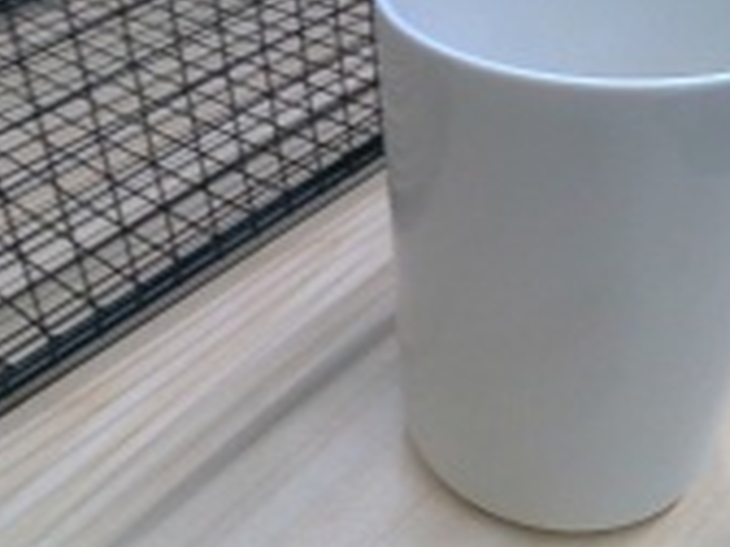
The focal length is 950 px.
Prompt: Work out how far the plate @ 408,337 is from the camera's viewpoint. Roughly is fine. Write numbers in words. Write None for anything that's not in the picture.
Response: None

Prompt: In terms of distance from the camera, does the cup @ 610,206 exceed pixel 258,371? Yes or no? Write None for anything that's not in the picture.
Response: no

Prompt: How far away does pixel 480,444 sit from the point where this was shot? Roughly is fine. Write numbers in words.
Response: seven inches

